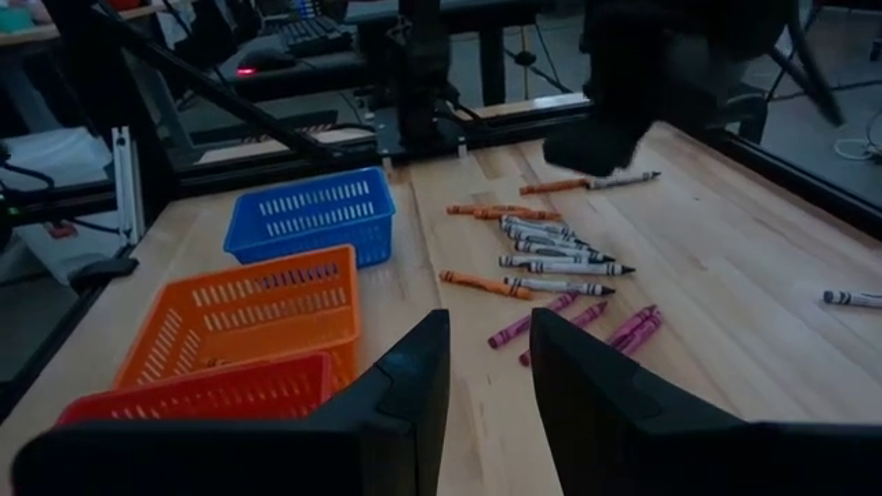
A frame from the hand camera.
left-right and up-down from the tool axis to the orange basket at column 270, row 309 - 158 millimetres left, 124 millimetres down
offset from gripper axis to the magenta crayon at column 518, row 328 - 45 millimetres right, 123 millimetres down
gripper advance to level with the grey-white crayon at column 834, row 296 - 206 millimetres
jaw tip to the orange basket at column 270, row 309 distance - 312 millimetres
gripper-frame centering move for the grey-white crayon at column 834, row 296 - 282 millimetres right, 95 millimetres down
